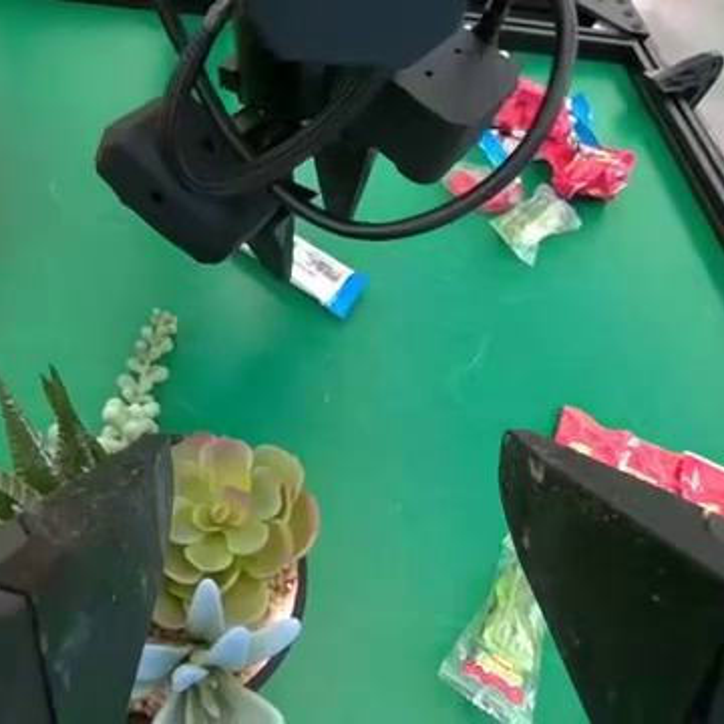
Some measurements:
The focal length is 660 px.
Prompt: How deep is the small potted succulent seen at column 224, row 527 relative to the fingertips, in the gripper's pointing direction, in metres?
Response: Around 0.086 m to go.

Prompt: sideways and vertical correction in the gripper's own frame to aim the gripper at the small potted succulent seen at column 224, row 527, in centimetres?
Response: Move the gripper 2.6 cm to the left and 7.3 cm down.

